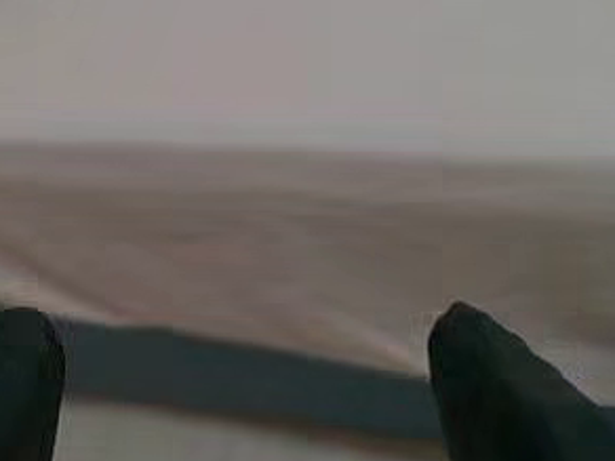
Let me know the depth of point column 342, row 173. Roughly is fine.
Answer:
About 564 millimetres.
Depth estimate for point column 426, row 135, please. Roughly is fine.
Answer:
About 556 millimetres.
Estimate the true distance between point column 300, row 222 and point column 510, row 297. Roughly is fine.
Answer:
About 154 millimetres.
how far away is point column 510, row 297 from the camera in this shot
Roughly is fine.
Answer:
About 617 millimetres.
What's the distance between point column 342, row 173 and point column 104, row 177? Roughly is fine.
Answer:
About 166 millimetres.
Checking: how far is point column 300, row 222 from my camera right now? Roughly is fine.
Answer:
About 592 millimetres.
